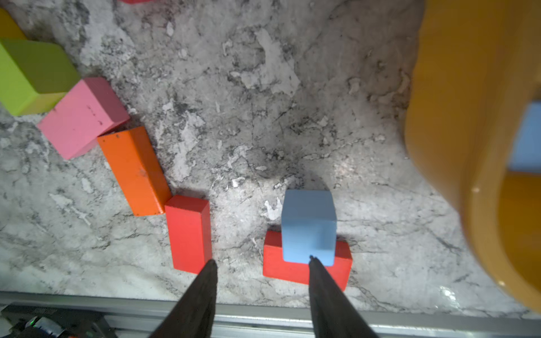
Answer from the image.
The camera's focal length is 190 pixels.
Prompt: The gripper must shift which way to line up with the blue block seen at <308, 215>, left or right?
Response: right

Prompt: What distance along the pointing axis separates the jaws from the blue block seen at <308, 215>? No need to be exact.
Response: 2 centimeters

